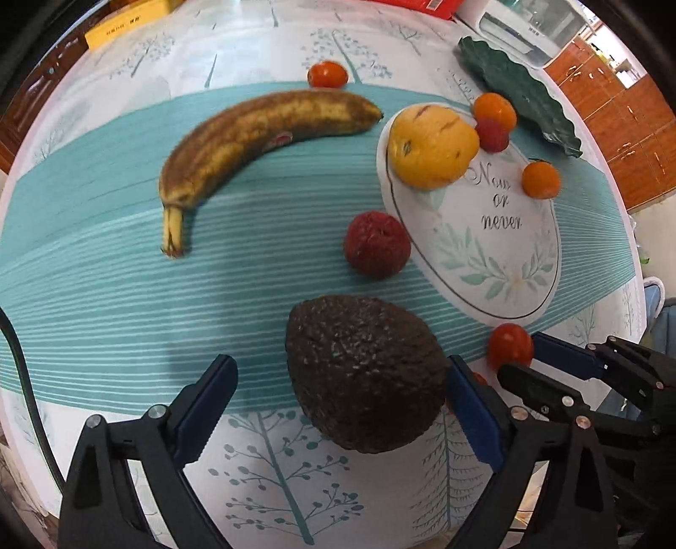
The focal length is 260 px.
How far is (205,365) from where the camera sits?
0.117m

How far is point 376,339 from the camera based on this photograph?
8.6 centimetres

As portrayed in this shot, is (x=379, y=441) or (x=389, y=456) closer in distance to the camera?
(x=379, y=441)

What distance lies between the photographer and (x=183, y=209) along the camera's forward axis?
113 mm

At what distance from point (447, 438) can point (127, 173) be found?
0.278 meters

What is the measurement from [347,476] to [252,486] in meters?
0.055

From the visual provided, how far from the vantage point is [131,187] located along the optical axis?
0.123 m

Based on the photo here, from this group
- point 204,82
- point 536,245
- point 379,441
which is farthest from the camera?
point 536,245

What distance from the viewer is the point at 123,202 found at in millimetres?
120

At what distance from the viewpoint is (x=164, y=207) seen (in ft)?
0.361

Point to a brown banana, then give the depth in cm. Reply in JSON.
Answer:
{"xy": [253, 139], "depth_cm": 11.8}

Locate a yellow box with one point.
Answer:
(126, 21)

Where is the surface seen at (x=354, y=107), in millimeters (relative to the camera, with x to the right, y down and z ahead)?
(11, -109, 131)

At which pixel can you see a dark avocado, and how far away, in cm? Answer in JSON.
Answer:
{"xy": [363, 375], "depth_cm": 8.1}

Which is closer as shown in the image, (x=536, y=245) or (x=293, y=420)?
(x=293, y=420)

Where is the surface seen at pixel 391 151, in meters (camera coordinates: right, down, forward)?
(0.033, -0.082, 0.140)

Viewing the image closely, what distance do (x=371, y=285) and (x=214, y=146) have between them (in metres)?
0.113

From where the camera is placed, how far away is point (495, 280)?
159 mm

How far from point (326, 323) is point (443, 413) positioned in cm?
10.5

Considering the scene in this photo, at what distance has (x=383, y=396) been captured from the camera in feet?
0.263

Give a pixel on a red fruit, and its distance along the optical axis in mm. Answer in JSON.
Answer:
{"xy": [375, 245], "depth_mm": 117}
